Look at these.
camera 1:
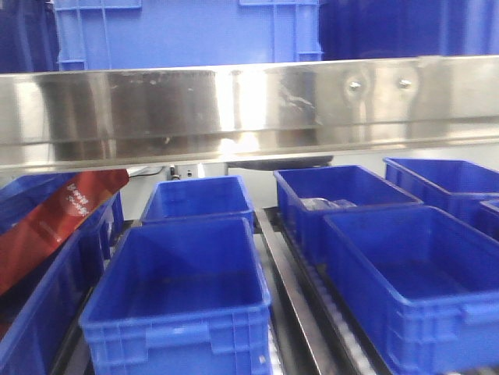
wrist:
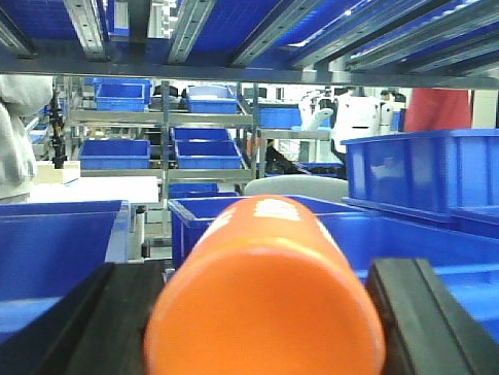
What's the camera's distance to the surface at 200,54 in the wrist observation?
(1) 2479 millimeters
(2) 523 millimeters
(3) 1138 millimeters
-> (3)
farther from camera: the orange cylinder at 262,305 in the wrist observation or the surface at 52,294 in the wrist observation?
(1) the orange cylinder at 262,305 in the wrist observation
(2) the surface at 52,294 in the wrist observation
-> (2)
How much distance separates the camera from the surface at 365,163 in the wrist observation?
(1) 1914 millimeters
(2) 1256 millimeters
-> (2)
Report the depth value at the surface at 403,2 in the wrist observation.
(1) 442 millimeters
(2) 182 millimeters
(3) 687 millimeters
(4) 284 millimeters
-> (3)
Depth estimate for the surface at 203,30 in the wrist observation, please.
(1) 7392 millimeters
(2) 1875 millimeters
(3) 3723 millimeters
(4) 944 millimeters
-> (4)
